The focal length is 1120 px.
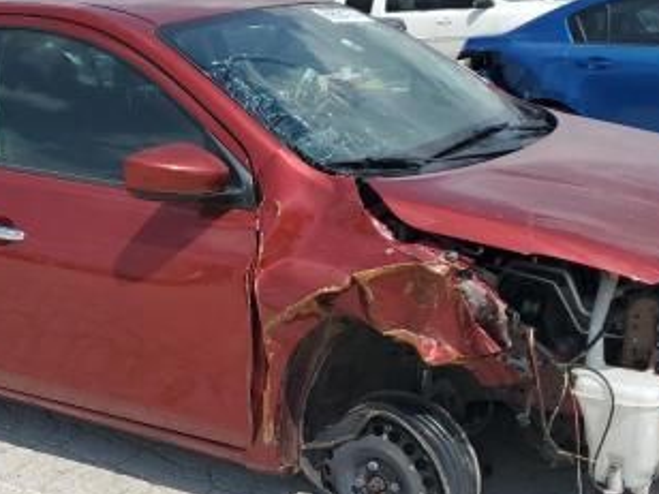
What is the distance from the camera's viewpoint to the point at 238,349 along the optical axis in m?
3.32

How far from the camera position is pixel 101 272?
11.5 feet

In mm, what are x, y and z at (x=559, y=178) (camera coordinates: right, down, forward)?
(677, -200, 3419)

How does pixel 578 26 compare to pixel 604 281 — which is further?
pixel 578 26

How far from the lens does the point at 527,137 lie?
4.05 m

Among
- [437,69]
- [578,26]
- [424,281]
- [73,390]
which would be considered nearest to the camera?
[424,281]

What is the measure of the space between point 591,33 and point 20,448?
5.68 metres

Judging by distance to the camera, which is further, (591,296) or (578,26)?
(578,26)

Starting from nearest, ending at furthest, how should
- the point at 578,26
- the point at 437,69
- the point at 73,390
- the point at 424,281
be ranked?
1. the point at 424,281
2. the point at 73,390
3. the point at 437,69
4. the point at 578,26

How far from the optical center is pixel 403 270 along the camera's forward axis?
3.05 meters

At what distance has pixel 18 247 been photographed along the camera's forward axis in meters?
3.68

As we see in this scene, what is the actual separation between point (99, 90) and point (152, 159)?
1.97 feet

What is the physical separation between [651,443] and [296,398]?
99cm

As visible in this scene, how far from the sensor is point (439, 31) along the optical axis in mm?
16594

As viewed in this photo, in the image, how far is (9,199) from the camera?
12.2ft

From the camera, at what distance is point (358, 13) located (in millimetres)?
4579

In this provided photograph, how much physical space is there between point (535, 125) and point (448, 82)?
0.37 m

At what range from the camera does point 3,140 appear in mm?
3803

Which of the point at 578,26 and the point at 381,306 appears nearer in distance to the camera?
the point at 381,306

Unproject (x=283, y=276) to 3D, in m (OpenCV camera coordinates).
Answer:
(-0.13, 0.09, 3.23)

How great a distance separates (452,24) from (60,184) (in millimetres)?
13470

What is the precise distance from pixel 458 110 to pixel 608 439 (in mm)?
1511

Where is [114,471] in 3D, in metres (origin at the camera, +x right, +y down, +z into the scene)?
(-0.79, 0.82, 4.00)
